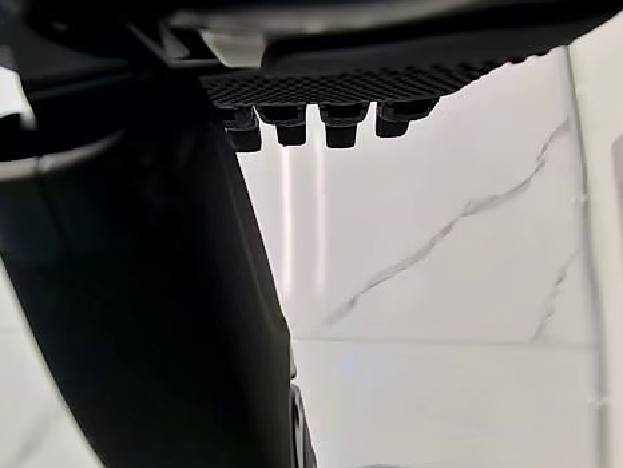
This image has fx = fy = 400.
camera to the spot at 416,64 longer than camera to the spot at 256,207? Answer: No.
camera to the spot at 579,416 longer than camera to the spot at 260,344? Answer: Yes.
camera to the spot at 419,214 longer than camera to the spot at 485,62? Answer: Yes.
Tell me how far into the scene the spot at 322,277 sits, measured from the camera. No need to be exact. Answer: 557 mm.
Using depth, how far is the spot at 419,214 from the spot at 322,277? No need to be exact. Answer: 154 mm.
